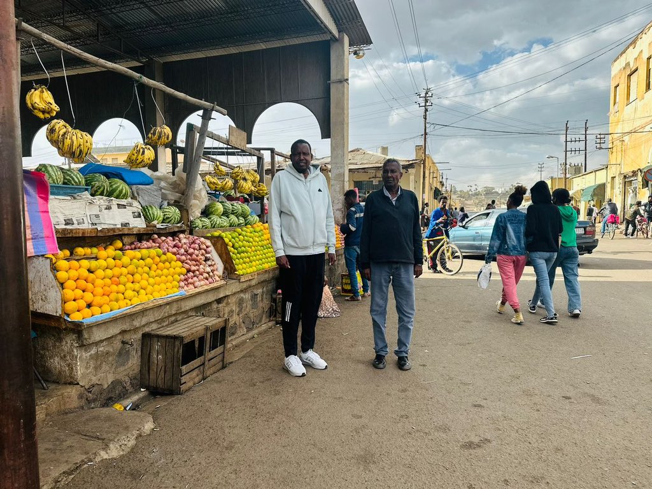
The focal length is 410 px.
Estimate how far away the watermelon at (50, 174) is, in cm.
418.4
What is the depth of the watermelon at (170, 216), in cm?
527.7
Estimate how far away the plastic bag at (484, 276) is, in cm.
602.7
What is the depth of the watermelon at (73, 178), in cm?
434.8
